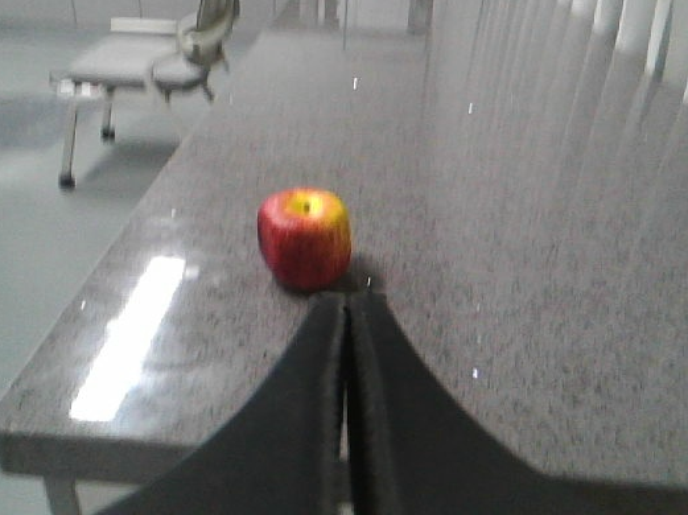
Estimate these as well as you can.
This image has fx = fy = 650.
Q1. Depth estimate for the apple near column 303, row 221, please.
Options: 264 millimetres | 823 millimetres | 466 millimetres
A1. 466 millimetres

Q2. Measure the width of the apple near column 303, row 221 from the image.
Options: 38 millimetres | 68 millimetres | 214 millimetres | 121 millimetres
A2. 68 millimetres

